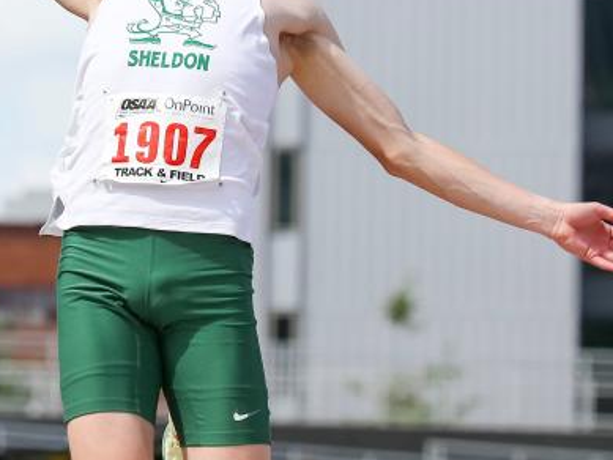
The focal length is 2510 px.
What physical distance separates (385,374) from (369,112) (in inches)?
1073

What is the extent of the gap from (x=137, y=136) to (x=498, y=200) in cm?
94

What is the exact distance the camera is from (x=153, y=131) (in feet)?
20.2

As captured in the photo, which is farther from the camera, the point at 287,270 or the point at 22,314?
the point at 22,314

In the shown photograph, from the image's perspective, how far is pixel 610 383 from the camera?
1328 inches

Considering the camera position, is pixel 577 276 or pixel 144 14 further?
pixel 577 276

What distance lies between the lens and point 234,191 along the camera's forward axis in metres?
6.25

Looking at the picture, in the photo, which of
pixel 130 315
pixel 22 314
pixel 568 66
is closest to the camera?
pixel 130 315

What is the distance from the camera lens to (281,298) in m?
39.4

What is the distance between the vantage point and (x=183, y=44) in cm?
625

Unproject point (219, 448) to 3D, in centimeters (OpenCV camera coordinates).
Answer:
(-21, 54, 615)

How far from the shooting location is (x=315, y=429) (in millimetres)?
30907

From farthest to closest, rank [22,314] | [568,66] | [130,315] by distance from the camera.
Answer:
[22,314] > [568,66] > [130,315]

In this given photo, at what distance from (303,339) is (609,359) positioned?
6.97 metres

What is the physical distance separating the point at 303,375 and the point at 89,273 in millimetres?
27116

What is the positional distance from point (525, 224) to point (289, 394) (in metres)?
27.1

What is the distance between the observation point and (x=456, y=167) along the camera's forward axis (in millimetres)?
6472

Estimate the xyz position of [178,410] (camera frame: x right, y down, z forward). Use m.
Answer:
(-0.32, 0.45, 6.24)

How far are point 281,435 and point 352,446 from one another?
2.91 feet

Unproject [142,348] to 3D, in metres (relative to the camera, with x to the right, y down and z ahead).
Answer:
(-0.40, 0.29, 6.19)

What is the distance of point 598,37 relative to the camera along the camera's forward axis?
4034 cm

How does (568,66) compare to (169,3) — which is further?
(568,66)

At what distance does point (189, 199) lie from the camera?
619cm
